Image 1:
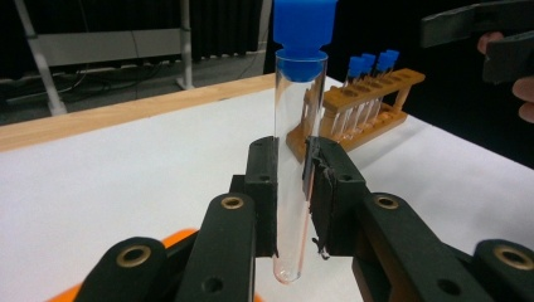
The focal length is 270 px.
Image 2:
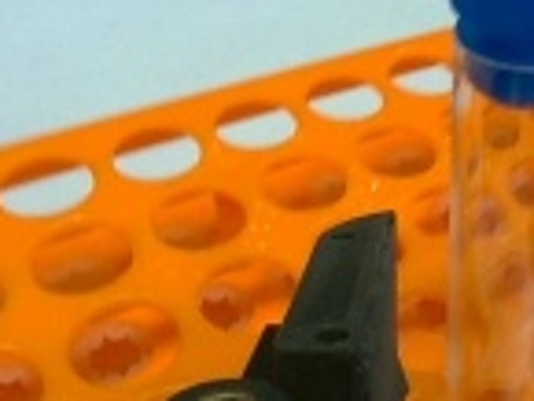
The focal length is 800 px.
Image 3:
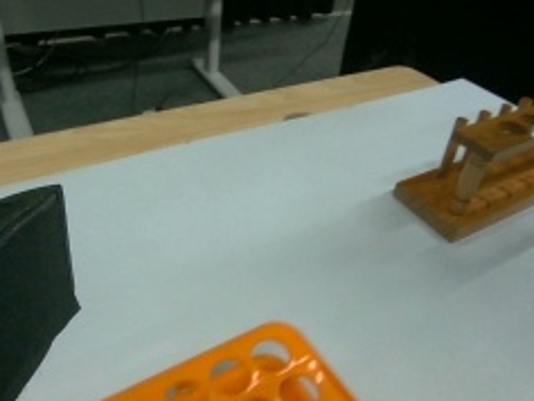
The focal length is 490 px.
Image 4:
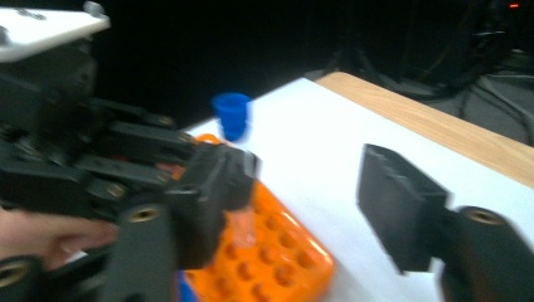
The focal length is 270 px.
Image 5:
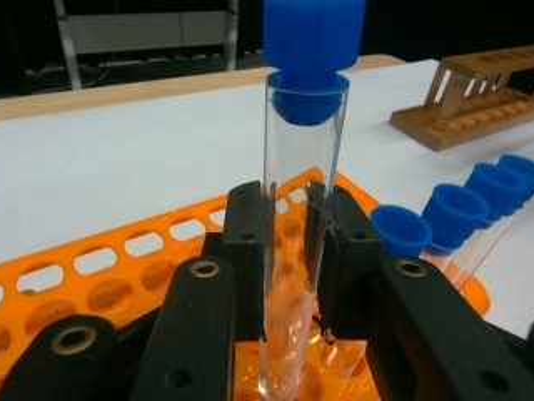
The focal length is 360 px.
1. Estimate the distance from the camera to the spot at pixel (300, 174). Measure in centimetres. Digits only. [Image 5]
6.8
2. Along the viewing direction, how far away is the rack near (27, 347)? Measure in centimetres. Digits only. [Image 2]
14.2
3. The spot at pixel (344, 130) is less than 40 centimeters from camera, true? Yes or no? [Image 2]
Yes
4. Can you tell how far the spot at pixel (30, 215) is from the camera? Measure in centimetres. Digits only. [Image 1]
23.6
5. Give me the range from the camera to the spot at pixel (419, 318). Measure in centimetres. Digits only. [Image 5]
5.9
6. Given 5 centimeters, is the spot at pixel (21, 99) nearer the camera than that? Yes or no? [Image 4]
No
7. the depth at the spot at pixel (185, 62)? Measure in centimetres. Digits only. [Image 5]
218.5
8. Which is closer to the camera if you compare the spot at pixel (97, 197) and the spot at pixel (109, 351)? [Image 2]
spot at pixel (109, 351)
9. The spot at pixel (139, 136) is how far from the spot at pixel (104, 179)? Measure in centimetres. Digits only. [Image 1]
8.2
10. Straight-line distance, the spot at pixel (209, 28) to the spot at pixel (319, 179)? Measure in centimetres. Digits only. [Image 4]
88.6
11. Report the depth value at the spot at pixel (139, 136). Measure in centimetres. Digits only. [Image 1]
34.8
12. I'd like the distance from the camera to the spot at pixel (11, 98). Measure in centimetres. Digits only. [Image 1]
152.2
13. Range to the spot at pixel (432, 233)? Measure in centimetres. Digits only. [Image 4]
6.5
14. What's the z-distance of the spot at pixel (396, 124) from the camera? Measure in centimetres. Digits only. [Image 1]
45.8
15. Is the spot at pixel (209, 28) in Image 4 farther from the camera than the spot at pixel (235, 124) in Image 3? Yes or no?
Yes
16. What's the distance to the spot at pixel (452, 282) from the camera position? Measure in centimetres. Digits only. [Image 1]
4.9
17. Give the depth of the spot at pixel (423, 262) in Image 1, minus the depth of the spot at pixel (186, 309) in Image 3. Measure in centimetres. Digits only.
-25.8
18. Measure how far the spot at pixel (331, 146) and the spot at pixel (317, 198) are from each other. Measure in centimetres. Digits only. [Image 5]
1.1
